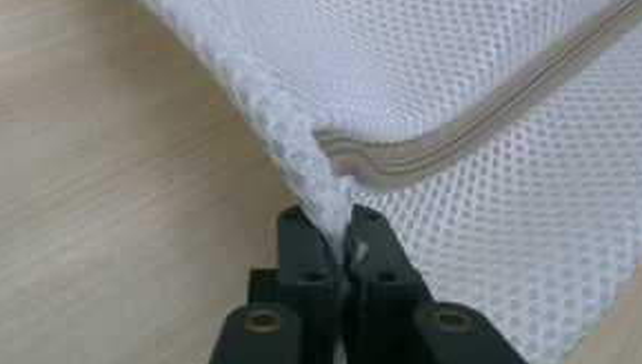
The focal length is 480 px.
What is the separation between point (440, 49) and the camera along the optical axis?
18.0 centimetres

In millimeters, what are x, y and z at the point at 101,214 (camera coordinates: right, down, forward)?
(-57, 8, 121)

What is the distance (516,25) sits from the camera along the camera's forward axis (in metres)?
0.191

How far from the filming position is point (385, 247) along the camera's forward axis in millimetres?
88

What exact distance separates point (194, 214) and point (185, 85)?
42mm

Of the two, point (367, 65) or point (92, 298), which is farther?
point (367, 65)

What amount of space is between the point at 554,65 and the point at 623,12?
48 mm

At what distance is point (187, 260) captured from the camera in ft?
0.407

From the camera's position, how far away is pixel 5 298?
10.4cm

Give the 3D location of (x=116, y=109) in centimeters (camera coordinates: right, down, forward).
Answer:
(-5.8, -2.1, 13.5)

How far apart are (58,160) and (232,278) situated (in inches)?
2.17

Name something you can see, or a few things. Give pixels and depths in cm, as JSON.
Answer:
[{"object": "zipper", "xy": [527, 87], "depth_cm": 18.4}]

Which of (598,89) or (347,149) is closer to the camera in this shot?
(347,149)

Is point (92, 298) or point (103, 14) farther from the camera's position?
point (103, 14)

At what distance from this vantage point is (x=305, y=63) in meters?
0.154

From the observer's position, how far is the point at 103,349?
0.107 metres

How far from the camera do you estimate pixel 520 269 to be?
132 millimetres

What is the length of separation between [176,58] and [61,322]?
8.5 centimetres
